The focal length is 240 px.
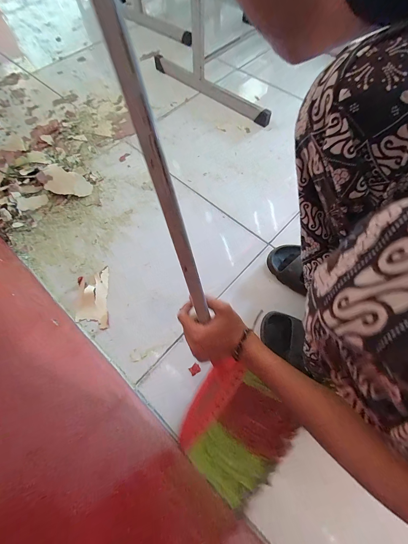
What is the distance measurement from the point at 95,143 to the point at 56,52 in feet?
2.197

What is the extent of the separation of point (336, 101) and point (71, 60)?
1325mm

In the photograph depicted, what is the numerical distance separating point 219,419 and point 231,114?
36.63 inches

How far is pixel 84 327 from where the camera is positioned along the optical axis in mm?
553

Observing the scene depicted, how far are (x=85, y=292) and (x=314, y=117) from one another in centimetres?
55.3

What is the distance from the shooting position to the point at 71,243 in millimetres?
647

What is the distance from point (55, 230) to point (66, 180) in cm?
15.2

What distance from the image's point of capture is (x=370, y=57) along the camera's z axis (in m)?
0.207

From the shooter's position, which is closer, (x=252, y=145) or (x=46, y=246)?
(x=46, y=246)

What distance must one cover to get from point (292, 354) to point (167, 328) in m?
0.274

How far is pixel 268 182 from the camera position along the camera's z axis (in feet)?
2.458

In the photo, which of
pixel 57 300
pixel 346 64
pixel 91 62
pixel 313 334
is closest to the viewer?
pixel 313 334

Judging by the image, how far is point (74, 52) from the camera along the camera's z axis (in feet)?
3.512

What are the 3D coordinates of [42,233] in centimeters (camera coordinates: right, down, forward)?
(-43.6, -10.4, 65.8)

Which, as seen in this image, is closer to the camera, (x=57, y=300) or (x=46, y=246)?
(x=57, y=300)

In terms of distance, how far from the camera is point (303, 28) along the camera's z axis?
0.282 m

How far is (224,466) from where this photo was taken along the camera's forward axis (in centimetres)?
42.9

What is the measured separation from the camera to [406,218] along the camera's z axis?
0.420 ft

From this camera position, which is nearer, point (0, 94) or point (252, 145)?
point (252, 145)

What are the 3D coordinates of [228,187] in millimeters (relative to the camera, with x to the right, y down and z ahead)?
(74, -256, 740)

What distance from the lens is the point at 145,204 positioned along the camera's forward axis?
0.702 metres

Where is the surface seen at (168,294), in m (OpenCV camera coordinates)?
(-0.087, 0.054, 0.593)

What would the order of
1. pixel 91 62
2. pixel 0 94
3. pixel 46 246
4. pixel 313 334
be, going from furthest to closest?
pixel 91 62
pixel 0 94
pixel 46 246
pixel 313 334
